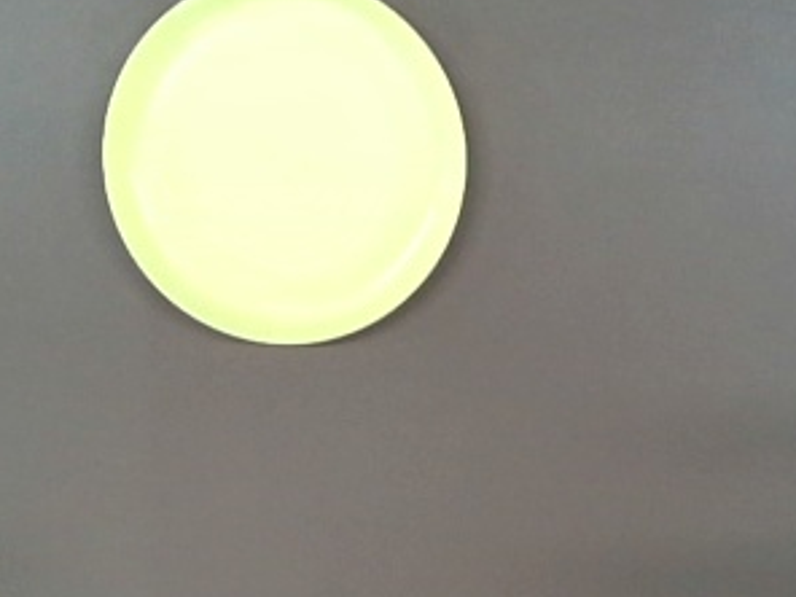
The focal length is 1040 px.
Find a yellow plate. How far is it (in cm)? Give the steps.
Location: (286, 154)
Edge pixels: (103, 157), (463, 157)
Apparent size = 463 - 103 = 360 px
Real size ≈ 18.6 cm
Depth = focal length · real size / apparent size = 1040 · 18.6 / 360 = 53.7 cm
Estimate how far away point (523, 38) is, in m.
0.533
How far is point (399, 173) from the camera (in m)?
0.545
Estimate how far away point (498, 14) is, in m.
0.530
